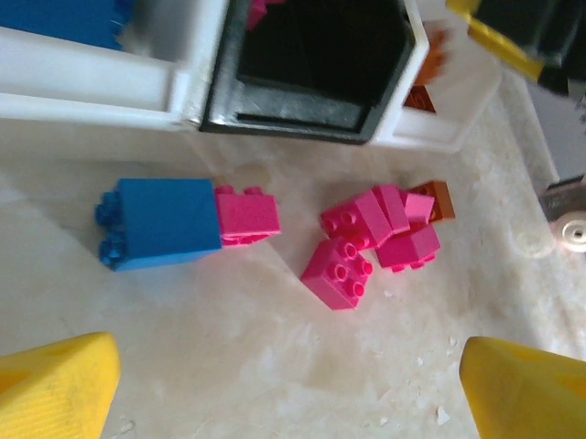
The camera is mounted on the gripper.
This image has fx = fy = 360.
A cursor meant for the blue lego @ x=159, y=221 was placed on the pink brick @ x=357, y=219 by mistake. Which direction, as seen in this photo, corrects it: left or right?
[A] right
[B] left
[B]
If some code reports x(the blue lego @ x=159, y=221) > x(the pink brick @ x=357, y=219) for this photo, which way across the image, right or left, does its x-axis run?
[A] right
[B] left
[B]
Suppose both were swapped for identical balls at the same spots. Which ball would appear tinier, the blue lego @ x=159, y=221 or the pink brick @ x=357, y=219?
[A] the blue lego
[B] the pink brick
[B]
